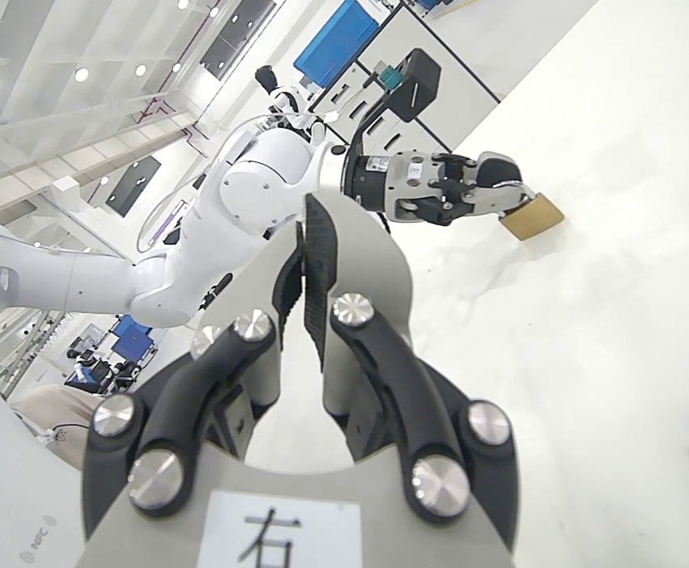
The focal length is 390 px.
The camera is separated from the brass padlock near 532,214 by 0.37 m.
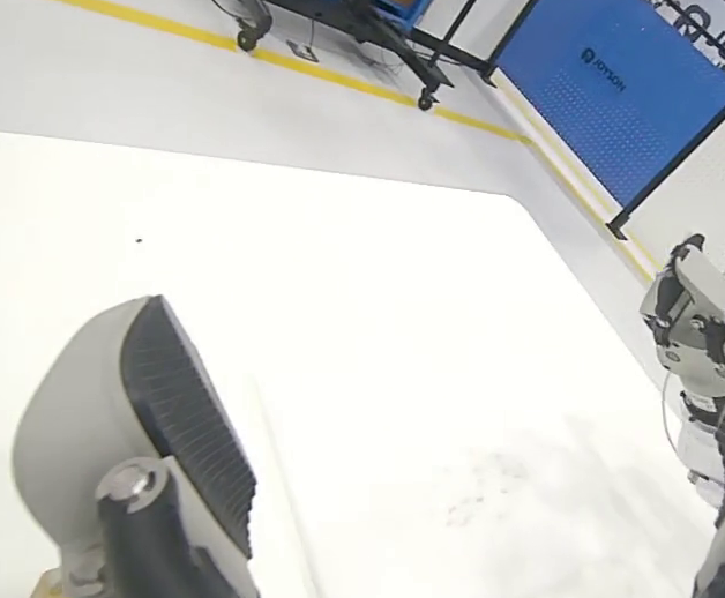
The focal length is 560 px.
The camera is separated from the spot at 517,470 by 0.45 m.
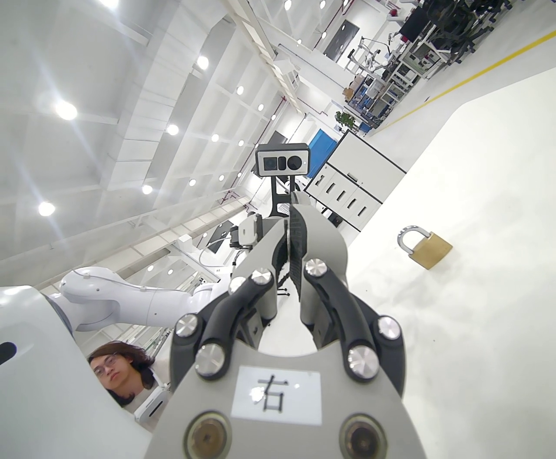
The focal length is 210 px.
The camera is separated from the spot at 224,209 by 6.12 m.
